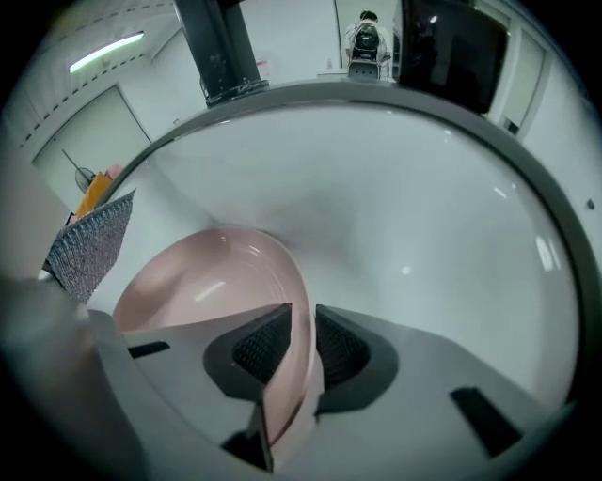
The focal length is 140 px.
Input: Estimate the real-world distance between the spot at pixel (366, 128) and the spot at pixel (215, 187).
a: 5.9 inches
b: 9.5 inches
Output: a
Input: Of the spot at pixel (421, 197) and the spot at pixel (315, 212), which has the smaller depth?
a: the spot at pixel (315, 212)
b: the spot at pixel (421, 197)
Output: b
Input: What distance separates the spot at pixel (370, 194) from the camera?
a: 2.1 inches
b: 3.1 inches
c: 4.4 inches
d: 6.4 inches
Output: b
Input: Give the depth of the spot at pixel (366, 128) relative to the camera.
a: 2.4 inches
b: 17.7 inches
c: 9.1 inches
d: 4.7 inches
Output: a
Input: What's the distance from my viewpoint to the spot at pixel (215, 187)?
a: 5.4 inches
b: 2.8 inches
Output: a
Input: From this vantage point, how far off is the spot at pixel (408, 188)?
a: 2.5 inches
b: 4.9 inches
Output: a
